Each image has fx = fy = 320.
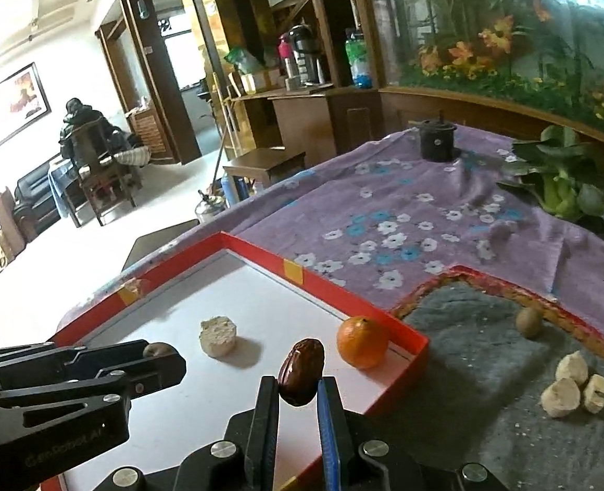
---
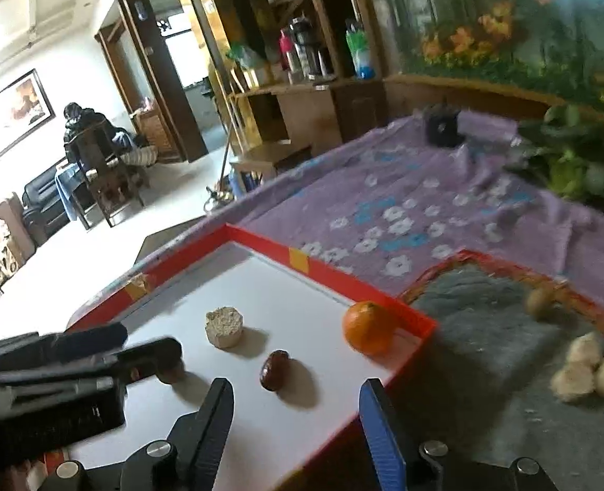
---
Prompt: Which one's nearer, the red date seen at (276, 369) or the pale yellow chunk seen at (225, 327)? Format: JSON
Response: {"value": "red date"}

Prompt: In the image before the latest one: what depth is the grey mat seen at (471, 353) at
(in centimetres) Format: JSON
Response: {"value_cm": 19.6}

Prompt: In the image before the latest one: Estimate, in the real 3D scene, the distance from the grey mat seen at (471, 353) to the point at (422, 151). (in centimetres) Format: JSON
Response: {"value_cm": 40.3}

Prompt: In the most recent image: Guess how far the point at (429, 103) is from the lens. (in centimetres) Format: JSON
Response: {"value_cm": 124.9}

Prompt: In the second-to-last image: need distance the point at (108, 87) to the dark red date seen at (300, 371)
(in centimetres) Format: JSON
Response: {"value_cm": 515.6}

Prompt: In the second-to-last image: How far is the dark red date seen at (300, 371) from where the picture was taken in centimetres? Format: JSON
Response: {"value_cm": 11.5}

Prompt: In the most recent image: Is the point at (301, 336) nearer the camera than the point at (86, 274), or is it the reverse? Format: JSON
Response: {"value": "point at (301, 336)"}

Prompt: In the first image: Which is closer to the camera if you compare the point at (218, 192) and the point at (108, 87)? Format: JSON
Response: {"value": "point at (218, 192)"}

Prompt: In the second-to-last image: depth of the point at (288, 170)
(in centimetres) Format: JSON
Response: {"value_cm": 147.5}

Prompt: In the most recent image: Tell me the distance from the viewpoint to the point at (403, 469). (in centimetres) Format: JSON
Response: {"value_cm": 5.9}

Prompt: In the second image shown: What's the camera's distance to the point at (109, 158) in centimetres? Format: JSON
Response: {"value_cm": 264.3}

